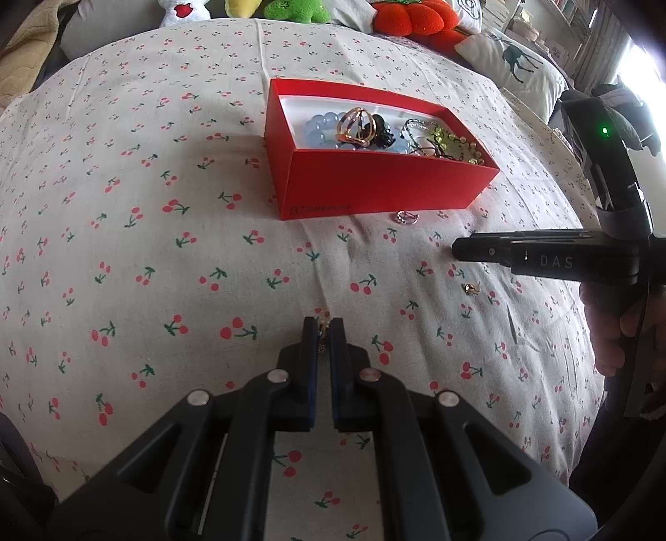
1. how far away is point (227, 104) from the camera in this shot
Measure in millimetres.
198 millimetres
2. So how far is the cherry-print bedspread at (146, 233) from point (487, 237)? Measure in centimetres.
21.9 centimetres
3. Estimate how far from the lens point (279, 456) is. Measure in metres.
0.091 metres
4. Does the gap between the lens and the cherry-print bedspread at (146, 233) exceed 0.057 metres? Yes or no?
yes
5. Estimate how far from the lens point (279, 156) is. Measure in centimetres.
14.4 centimetres
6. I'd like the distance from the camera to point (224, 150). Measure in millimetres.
171 millimetres
